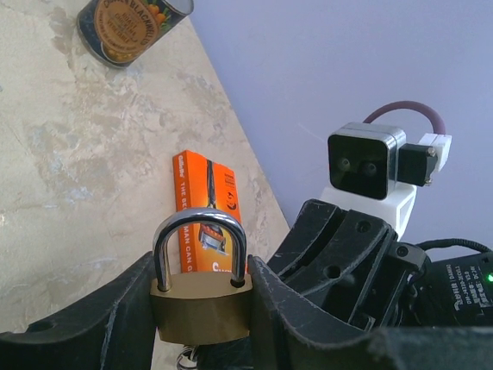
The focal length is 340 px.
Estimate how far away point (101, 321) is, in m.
0.078
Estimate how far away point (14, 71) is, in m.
0.292
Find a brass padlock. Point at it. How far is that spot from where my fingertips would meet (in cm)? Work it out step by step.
Where the fingertips would meet: pixel (204, 263), depth ≈ 14.8 cm
Brass padlock: pixel (204, 310), depth ≈ 11.5 cm
Forward = object depth − fingertip depth = 11.5 − 14.8 = -3.3 cm
Right of the fingertips ≈ 0.2 cm
Down from the fingertips ≈ 1.1 cm
Distance = √(forward² + right² + down²) = √((-3.3)² + 0.2² + 1.1²) = 3.5 cm
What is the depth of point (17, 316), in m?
0.237
